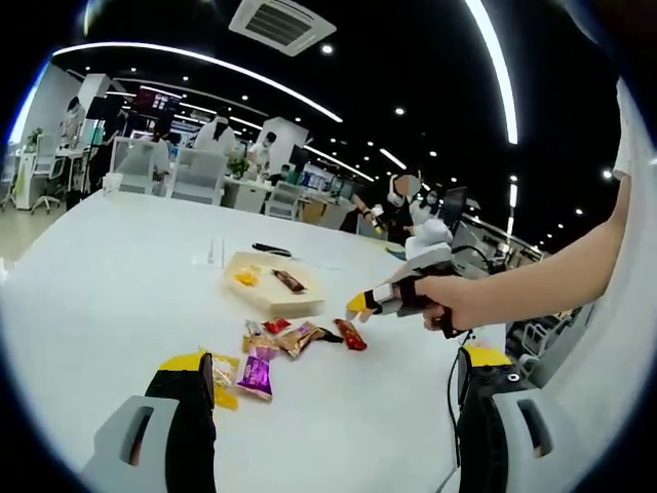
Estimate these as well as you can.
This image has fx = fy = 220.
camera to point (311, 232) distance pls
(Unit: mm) 1101 mm
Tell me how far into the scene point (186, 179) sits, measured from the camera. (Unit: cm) 142.4 cm
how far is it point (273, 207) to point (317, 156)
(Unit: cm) 310.7 cm
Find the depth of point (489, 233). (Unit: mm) 4868 mm
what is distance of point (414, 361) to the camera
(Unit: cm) 35.0 cm
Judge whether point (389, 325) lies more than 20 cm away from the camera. Yes
